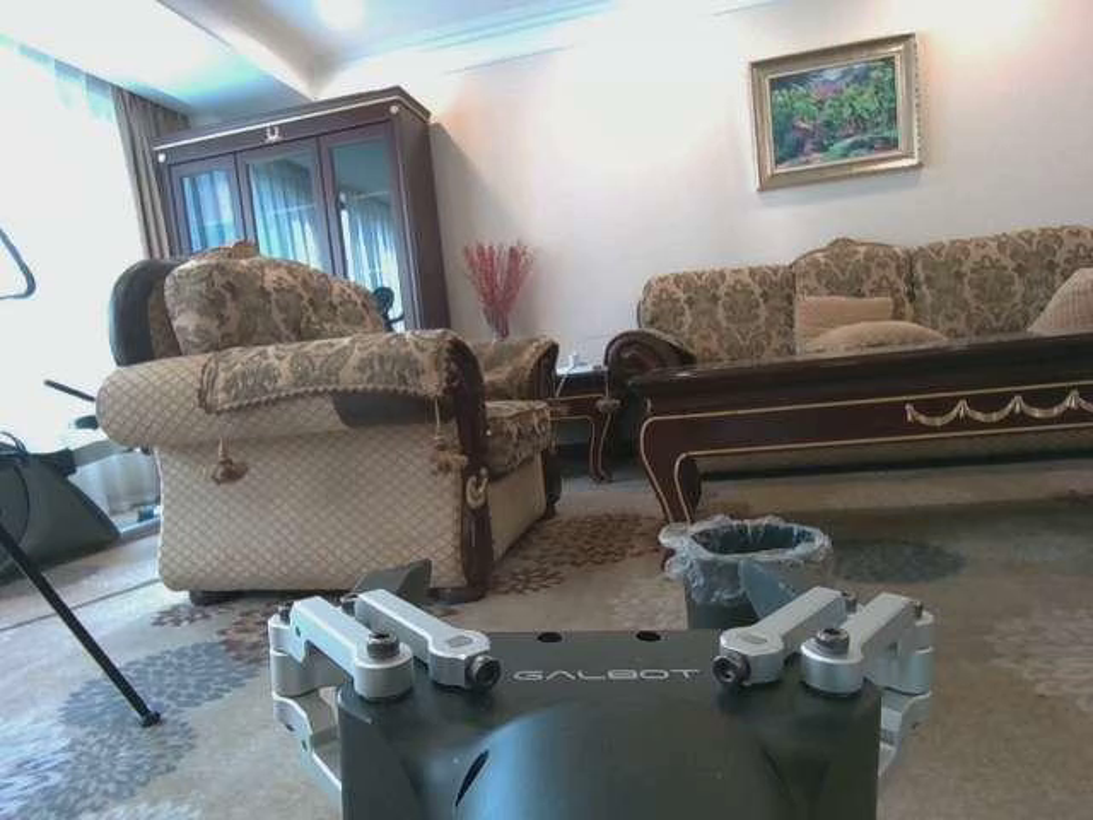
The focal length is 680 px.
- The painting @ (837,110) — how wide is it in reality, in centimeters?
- The painting @ (837,110): about 77.3 centimeters.
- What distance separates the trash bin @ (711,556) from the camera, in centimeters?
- Roughly 96.8 centimeters.
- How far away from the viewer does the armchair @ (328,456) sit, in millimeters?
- The camera is 1689 millimeters from the armchair @ (328,456).
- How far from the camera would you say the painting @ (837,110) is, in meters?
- Roughly 3.414 meters from the viewpoint.
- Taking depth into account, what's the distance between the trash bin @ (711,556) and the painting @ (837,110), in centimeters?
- Estimated: 326.8 centimeters.
